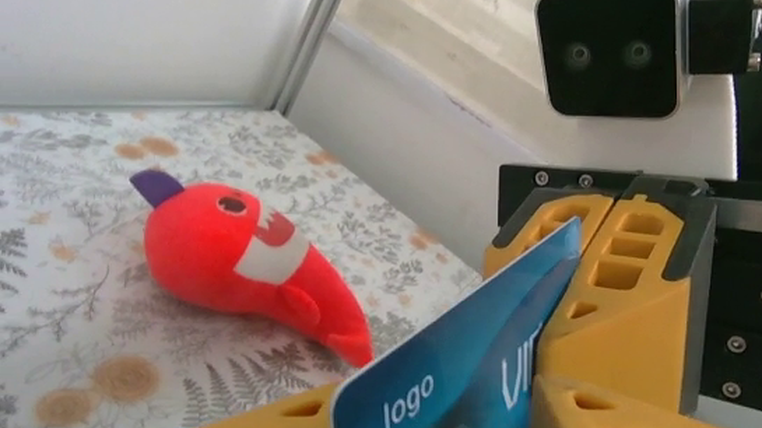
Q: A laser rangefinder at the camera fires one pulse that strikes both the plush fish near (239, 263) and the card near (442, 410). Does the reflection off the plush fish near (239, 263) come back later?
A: Yes
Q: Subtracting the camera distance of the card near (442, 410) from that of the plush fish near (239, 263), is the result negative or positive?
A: Positive
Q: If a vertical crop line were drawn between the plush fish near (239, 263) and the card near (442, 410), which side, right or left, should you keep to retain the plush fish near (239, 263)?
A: Left
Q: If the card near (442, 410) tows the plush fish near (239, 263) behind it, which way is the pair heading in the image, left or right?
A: Right
